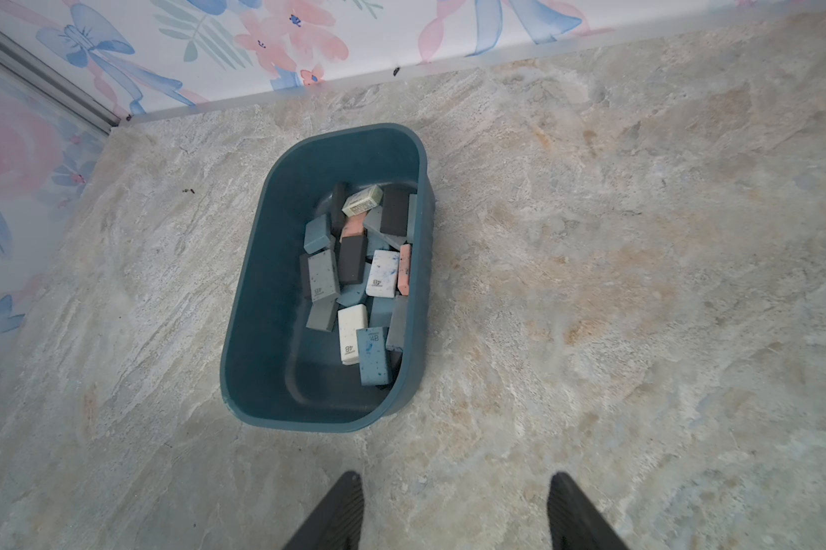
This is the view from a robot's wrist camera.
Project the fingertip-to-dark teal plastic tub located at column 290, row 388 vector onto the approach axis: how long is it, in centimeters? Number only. 18.2
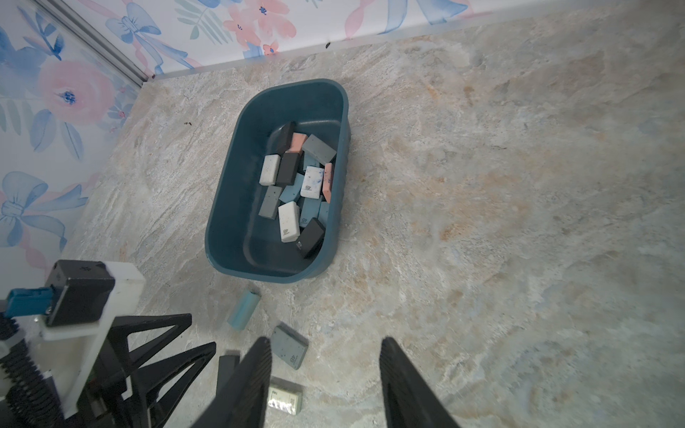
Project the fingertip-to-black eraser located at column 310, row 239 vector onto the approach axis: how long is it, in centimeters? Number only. 19.0
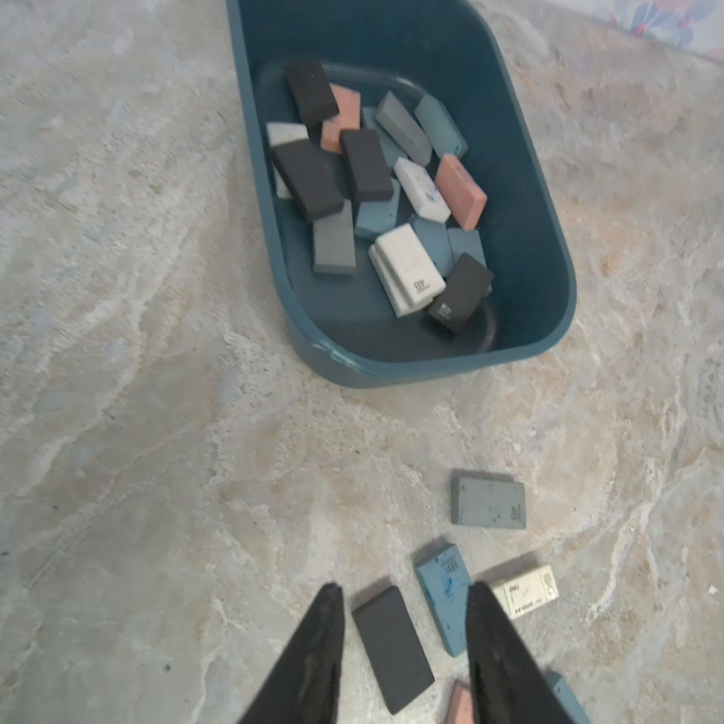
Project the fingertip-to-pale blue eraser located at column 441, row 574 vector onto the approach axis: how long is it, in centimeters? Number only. 8.2
